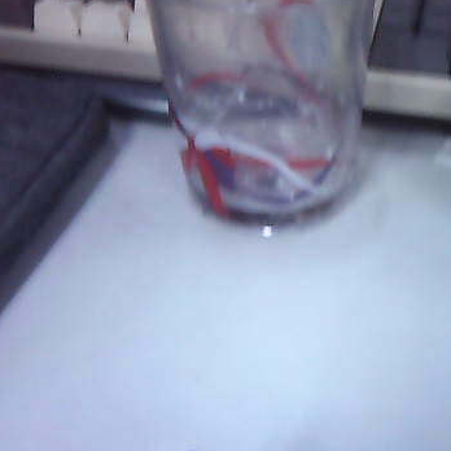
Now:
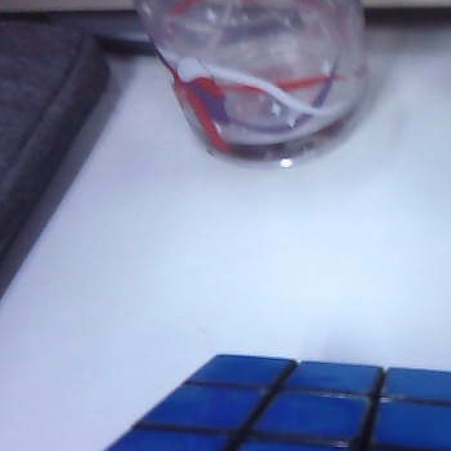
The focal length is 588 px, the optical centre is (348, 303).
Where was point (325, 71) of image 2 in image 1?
[329, 156]
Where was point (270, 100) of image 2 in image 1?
[276, 175]
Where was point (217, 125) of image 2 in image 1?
[221, 191]
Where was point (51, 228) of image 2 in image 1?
[43, 269]
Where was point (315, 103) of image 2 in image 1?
[316, 182]
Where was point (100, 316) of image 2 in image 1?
[91, 356]
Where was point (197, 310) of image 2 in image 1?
[190, 357]
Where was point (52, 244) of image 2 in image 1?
[43, 284]
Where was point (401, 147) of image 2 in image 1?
[383, 228]
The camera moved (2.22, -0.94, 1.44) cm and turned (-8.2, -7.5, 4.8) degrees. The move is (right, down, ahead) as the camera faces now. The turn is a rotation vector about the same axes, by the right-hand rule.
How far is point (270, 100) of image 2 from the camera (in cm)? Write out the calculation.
In image 1: (276, 175)
Lens distortion: small
With the camera's turn undone = (276, 175) rotated by (8.2, 7.5, -4.8) degrees = (338, 89)
Parallax in x = 338 - 270 = 68 px
Pixels from centre = 338 - 348 = -10 px
Depth = (focal length * move right - pixels from centre * move ahead) / parallax = (588 * 2.22 - (-10) * 1.44) / 68 = (1305.36 - (-14.4)) / 68 = 1319.76 / 68 = 19.4 cm
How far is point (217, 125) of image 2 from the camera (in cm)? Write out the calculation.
In image 1: (221, 191)
Lens distortion: small
With the camera's turn undone = (221, 191) rotated by (8.2, 7.5, -4.8) degrees = (284, 112)
Parallax in x = 284 - 217 = 67 px
Pixels from centre = 284 - 348 = -64 px
Depth = (focal length * move right - pixels from centre * move ahead) / parallax = (588 * 2.22 - (-64) * 1.44) / 67 = (1305.36 - (-92.16)) / 67 = 1397.52 / 67 = 20.9 cm
